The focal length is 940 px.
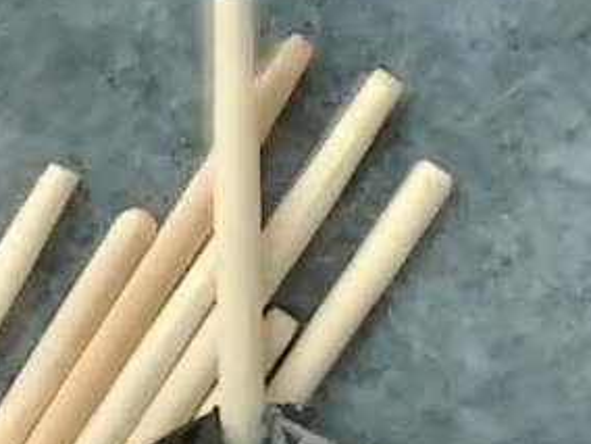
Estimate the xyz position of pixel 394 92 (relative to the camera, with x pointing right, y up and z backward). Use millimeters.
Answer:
(12, 16, -122)

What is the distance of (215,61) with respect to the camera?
0.400ft

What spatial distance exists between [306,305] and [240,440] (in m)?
0.020

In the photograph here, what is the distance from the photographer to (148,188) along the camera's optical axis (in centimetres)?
12.6

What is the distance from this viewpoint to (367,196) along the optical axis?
12.4cm

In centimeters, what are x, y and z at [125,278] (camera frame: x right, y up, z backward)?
(-2.3, -0.8, -12.5)

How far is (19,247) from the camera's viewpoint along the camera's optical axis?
0.407 ft

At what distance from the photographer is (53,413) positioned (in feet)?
0.413

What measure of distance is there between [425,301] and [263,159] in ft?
0.093

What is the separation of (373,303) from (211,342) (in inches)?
0.89

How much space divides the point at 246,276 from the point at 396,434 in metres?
0.030

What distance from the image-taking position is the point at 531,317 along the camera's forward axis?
0.124m

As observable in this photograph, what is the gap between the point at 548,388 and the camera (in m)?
0.124

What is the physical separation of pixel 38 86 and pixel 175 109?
19 millimetres

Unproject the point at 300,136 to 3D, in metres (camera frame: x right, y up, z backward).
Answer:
(0.001, 0.011, -0.124)

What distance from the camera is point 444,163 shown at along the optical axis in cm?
12.3

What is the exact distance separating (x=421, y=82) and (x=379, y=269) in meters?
0.024

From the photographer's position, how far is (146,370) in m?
0.126
